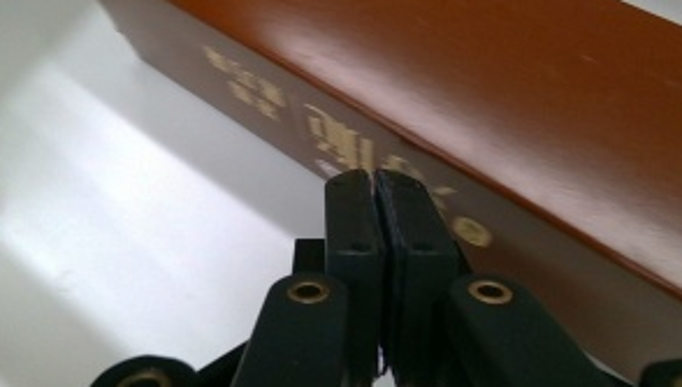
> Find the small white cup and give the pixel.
This photo doesn't show any small white cup.
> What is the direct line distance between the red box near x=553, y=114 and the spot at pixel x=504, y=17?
~24mm
